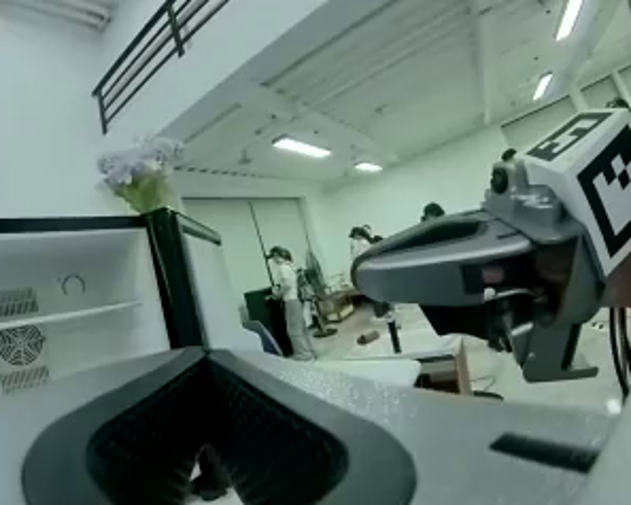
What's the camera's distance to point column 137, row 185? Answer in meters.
Approximately 0.43 m
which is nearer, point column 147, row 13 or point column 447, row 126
Point column 147, row 13
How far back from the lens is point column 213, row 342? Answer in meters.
Approximately 0.51 m
